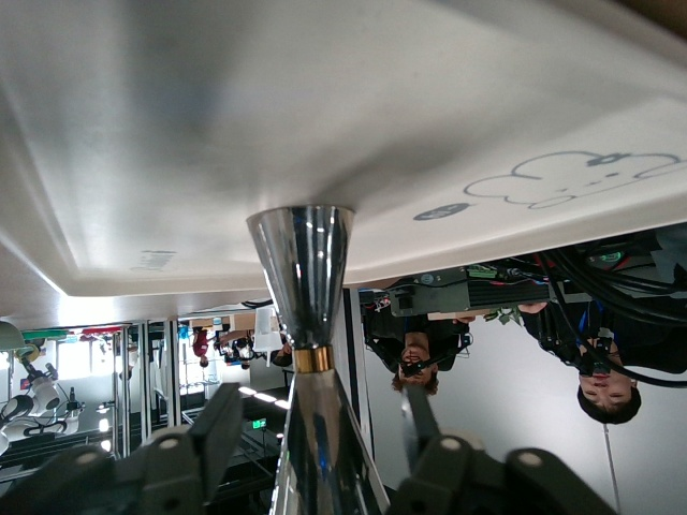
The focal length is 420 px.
Say the depth of the jigger near (x=304, y=323).
Answer:
0.150 meters
Find the distance between pixel (x=584, y=284) and the camera.
Answer:
0.315 meters
Give the depth of pixel (x=324, y=164) relative to the camera.
Answer:
0.104 meters
How much is the distance from pixel (x=324, y=164) to the jigger near (x=304, y=323)?
Answer:
0.066 meters
Tell me the distance from the viewpoint to pixel (x=332, y=263).
Answer:
0.152 meters
Camera-wise, pixel (x=400, y=91) or pixel (x=483, y=266), which is closer?
Answer:
pixel (x=400, y=91)
